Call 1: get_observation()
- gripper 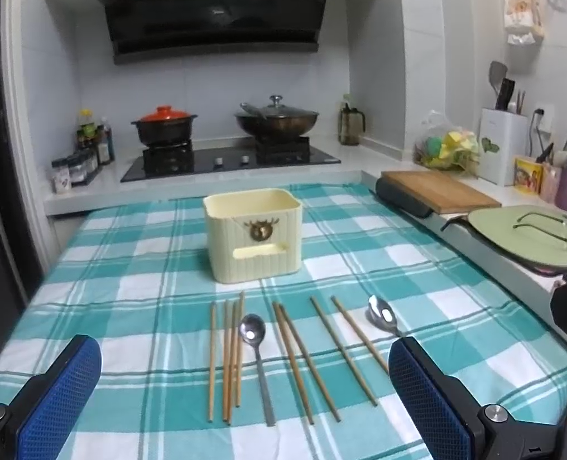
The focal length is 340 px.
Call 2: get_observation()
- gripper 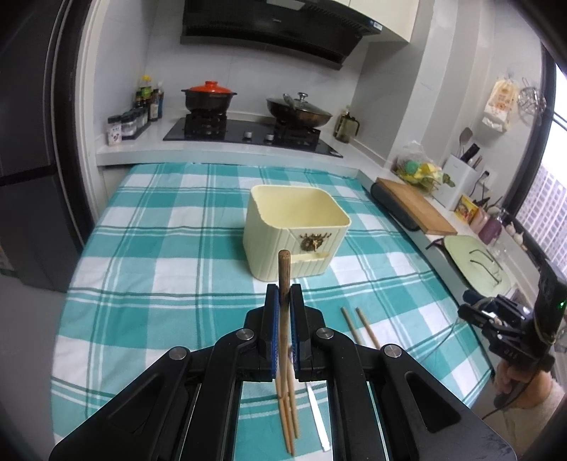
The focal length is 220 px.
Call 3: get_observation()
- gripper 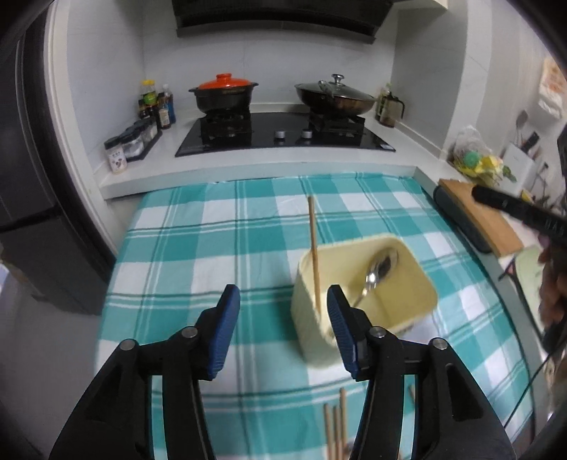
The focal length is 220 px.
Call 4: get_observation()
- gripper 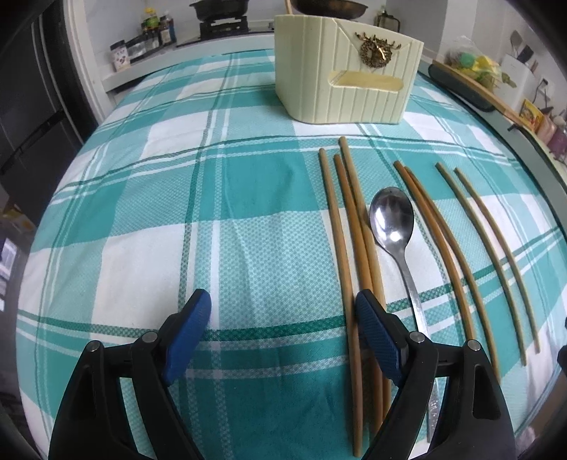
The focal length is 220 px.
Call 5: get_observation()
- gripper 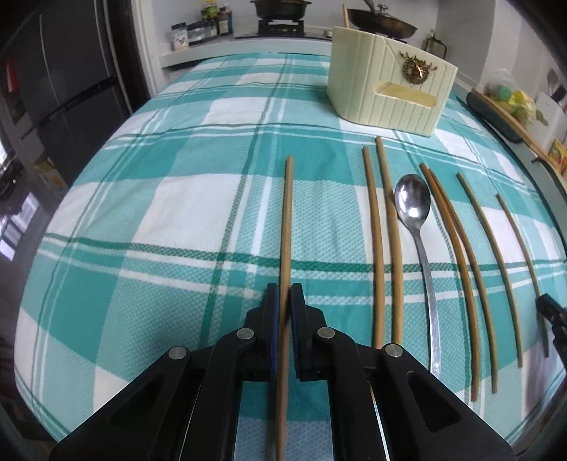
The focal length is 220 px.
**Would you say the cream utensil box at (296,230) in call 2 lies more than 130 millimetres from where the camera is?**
Yes

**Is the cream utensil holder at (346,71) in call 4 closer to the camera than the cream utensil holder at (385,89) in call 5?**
Yes

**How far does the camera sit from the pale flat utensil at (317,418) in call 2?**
213 millimetres

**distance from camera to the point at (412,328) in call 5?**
111 millimetres

